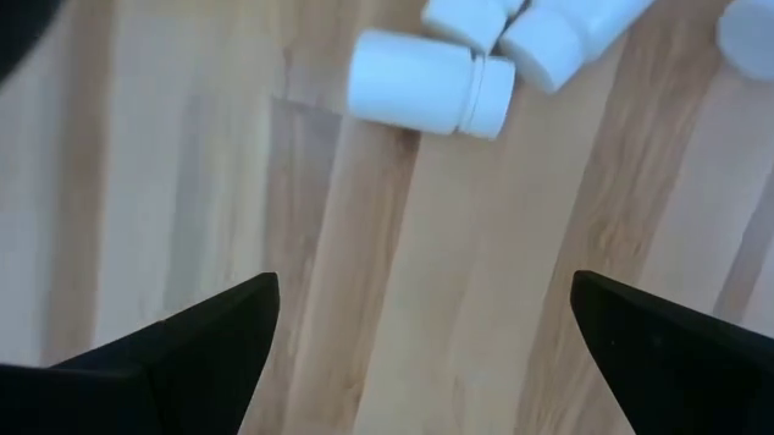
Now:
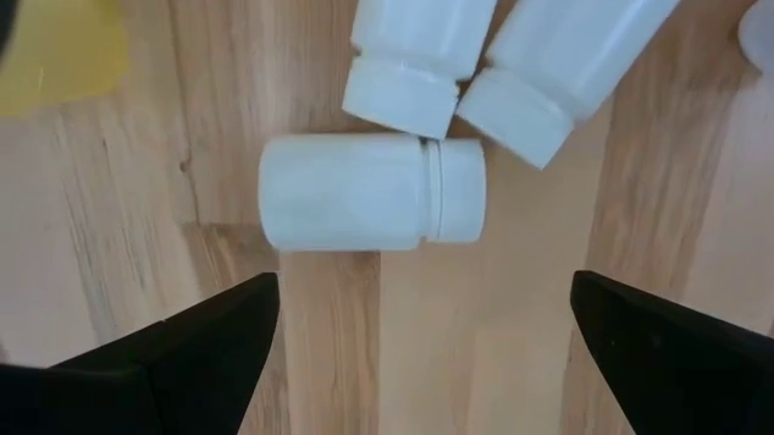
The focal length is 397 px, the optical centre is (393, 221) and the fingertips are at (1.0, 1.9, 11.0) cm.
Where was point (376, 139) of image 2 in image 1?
[441, 45]
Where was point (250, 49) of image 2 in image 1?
out of view
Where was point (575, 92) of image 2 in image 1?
[591, 30]
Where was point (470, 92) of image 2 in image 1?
[514, 24]
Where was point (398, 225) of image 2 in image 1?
[441, 111]
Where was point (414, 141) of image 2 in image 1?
[467, 51]
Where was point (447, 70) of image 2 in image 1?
out of view
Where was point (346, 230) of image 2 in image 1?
[405, 102]
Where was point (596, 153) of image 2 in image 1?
[599, 100]
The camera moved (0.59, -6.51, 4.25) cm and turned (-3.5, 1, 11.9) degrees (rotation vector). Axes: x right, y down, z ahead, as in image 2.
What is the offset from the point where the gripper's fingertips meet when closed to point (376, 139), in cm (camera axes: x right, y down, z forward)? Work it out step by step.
Match in image 1: (441, 45)
Lens distortion: small
Without the rotation = (441, 45) rotated by (3.5, -1, -11.9) degrees = (394, 10)
Parallax in y = 10 - 139 = -129 px
Pixels from centre = 10 - 221 = -211 px
Depth = (focal length * move down - pixels from centre * move ahead) / parallax = (397 * (-6.51) - (-211) * 4.25) / (-129) = (-2584.47 - (-896.75)) / (-129) = -1687.72 / (-129) = 13.1 cm
Right of the camera = (x - centre x) * depth / focal length = (376 - 393) * 13.1 / 397 = -0.6 cm
Down from the camera = (y - centre y) * depth / focal length = (139 - 221) * 13.1 / 397 = -2.7 cm
From the fingertips = (right, down, depth) - fingertips = (-0.6, -2.7, 13.1) - (1.0, 1.9, 11.0) = (-1.6, -4.6, 2.1) cm
Between the fingers? no
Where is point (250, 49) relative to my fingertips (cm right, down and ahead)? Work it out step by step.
Match in image 1: out of view, so can't triangulate
Depth: about 14.5 cm
Right of the camera = (x - centre x) * depth / focal length = (250 - 393) * 14.5 / 397 = -5.2 cm
Down from the camera = (y - centre y) * depth / focal length = (49 - 221) * 14.5 / 397 = -6.3 cm
From the fingertips = (right, down, depth) - fingertips = (-5.2, -6.3, 14.5) - (1.0, 1.9, 11.0) = (-6.2, -8.2, 3.5) cm
Between the fingers? no
